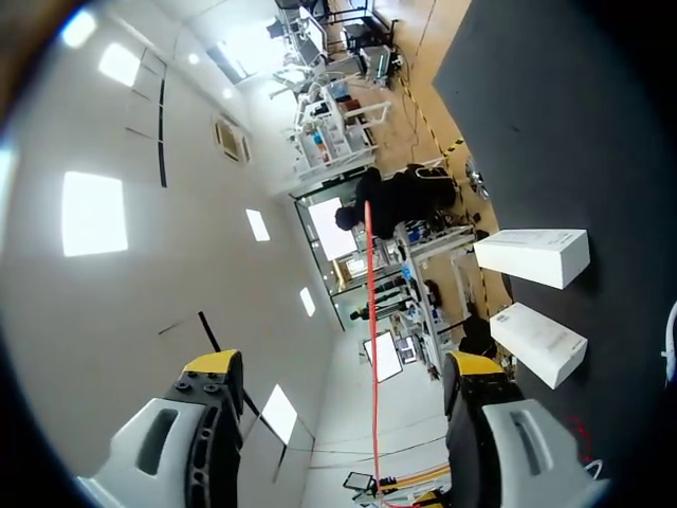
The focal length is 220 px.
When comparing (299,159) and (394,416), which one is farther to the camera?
(299,159)

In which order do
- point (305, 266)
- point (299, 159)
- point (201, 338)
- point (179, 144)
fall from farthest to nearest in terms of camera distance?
1. point (305, 266)
2. point (299, 159)
3. point (179, 144)
4. point (201, 338)

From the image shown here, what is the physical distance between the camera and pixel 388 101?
2.430 metres

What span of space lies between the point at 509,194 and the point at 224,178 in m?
3.527

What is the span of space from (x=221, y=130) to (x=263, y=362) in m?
3.761

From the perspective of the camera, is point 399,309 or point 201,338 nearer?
point 201,338

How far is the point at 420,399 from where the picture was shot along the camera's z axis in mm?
2643

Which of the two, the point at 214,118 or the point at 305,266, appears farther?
the point at 305,266

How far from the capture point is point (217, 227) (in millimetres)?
2424

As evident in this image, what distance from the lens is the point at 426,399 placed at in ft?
8.478

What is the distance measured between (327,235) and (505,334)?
203.8 centimetres

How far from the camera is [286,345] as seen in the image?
10.272 ft

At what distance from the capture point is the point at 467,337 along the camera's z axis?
5.774 ft

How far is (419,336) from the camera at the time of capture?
247.9cm

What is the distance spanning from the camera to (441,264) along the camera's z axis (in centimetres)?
326.2

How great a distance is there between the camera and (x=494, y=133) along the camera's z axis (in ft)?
1.167

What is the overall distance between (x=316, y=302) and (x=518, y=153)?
5.511m

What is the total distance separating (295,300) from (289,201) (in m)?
2.794

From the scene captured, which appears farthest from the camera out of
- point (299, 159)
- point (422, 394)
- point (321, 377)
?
point (299, 159)

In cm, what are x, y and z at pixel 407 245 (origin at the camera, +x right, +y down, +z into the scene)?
(56.2, -12.5, 192.2)

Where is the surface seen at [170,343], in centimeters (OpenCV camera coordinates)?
(-128.8, 62.6, 119.5)

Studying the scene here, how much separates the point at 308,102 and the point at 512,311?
2665mm

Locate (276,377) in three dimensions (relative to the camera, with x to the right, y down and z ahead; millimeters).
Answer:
(-861, 1504, 2465)
